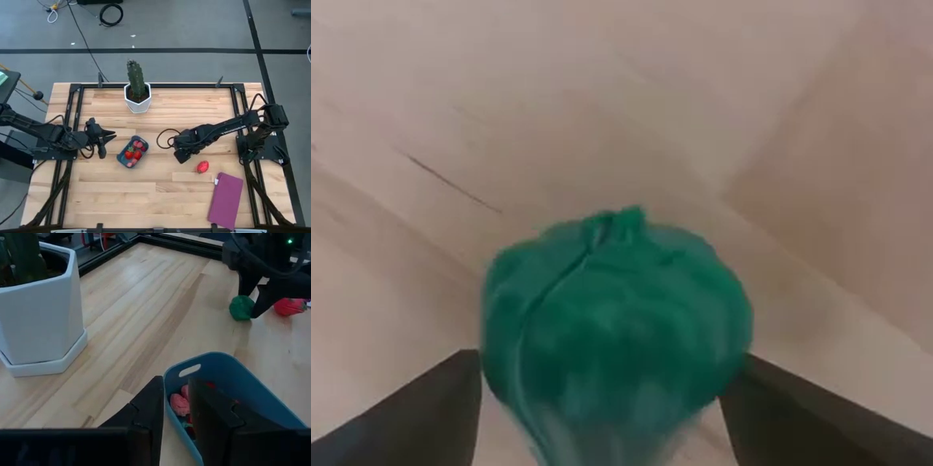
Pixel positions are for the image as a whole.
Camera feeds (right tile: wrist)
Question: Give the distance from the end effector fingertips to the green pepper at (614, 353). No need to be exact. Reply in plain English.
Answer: Distance is 25 millimetres.

